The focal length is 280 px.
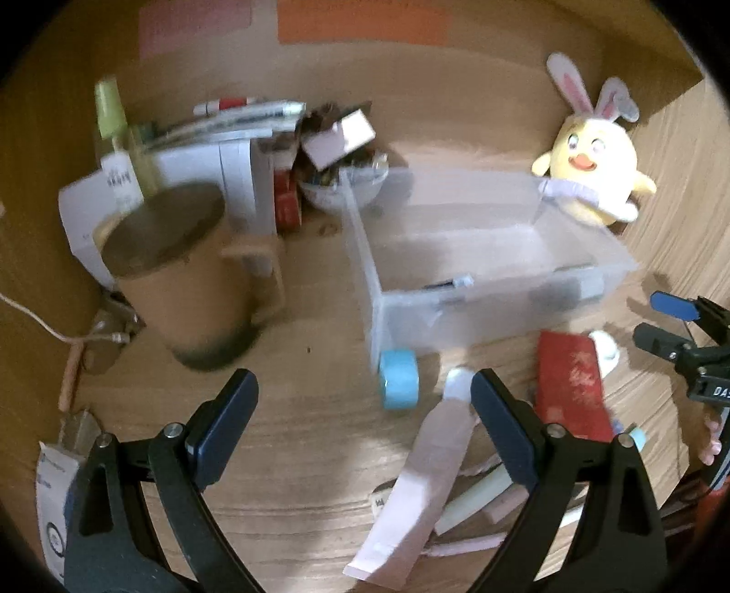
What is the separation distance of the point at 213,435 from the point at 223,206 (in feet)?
0.42

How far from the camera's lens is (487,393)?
92 millimetres

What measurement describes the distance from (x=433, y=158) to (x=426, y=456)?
14.56 inches

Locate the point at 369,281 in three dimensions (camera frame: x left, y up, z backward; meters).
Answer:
(-0.002, 0.008, -0.144)

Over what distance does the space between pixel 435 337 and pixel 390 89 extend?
30.1 centimetres

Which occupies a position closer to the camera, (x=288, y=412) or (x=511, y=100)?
(x=288, y=412)

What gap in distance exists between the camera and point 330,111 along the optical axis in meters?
0.23

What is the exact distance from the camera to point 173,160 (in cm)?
15.6

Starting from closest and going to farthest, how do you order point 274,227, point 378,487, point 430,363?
point 378,487 < point 430,363 < point 274,227

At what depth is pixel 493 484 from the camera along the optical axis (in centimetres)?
12.7

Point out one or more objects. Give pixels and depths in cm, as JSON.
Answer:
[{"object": "lid", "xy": [166, 226], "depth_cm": 12.2}, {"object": "pink tube", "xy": [424, 483], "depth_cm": 12.8}, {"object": "blue tape roll", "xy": [399, 378], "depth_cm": 15.3}, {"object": "red packet", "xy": [570, 387], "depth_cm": 15.0}]

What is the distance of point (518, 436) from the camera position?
67 mm

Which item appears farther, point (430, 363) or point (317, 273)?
point (317, 273)

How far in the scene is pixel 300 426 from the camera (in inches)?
6.58

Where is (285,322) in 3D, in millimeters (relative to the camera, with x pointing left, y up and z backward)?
(65, -20, -223)

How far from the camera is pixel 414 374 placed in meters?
0.15

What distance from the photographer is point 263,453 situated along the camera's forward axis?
0.502ft

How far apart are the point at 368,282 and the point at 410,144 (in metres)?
0.29
